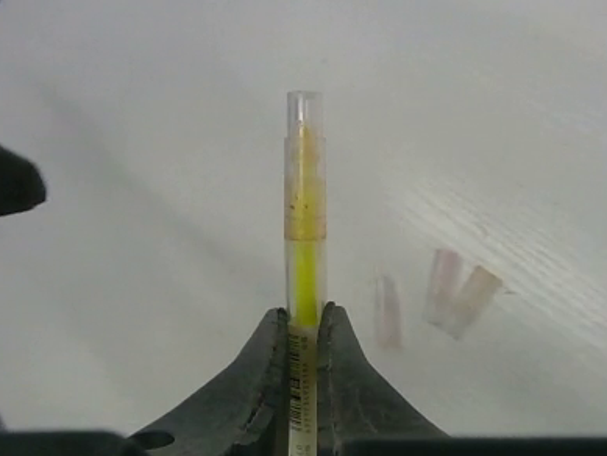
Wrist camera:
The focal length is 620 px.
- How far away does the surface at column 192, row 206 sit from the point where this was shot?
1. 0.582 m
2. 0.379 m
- 2.
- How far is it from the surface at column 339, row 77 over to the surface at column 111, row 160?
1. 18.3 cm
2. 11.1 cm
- 1.
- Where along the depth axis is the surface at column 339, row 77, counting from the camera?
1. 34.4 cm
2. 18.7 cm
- 1.
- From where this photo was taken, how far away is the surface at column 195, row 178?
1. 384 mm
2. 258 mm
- 1.
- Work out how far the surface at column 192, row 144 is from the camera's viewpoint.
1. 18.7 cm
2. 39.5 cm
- 2.
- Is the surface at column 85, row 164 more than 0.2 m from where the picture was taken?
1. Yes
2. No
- 1.
